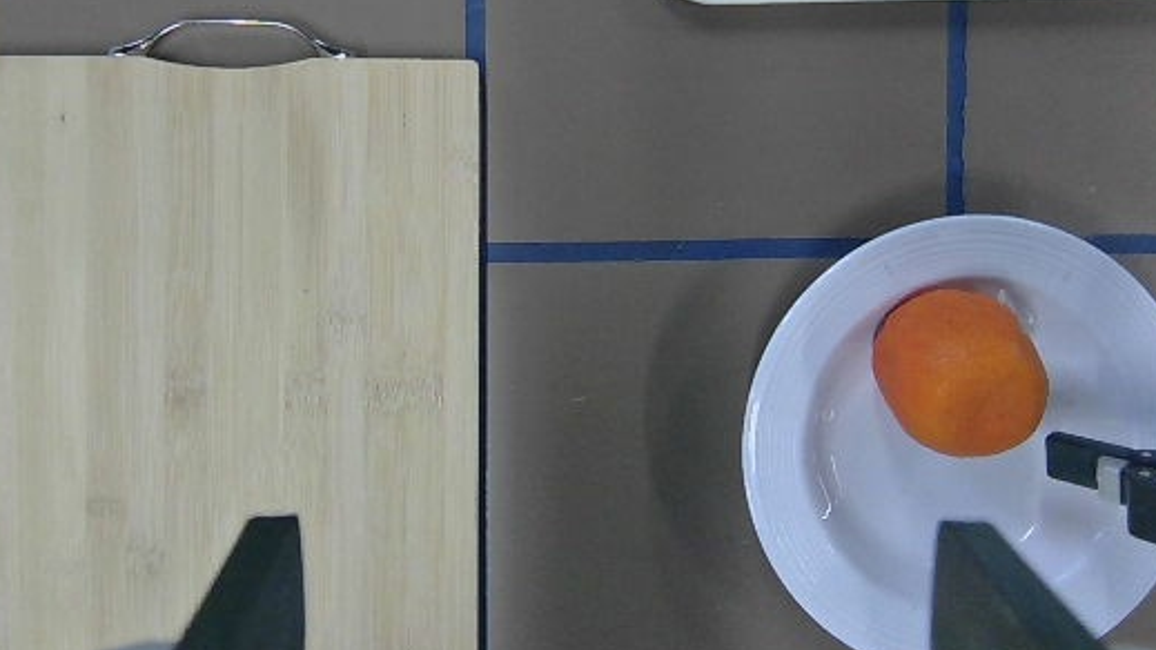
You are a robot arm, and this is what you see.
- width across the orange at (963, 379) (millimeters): 67
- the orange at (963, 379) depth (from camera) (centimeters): 44.7
